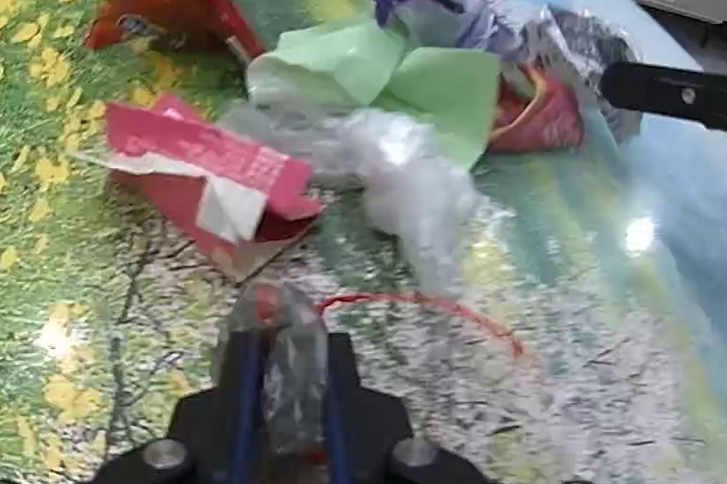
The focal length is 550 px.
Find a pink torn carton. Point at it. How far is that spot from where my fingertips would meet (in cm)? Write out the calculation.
Where the fingertips would meet: pixel (290, 347), depth ≈ 13.1 cm
Pink torn carton: pixel (231, 194), depth ≈ 15.1 cm
Ahead = object depth - fingertip depth = 15.1 - 13.1 = 2.0 cm
Right of the fingertips ≈ -1.6 cm
Down from the fingertips ≈ -3.8 cm
Total distance = sqrt(ahead^2 + right^2 + down^2) = sqrt(2.0^2 + (-1.6)^2 + (-3.8)^2) = 4.6 cm
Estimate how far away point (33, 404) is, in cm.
13.1
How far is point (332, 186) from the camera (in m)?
0.196
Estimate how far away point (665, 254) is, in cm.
19.2
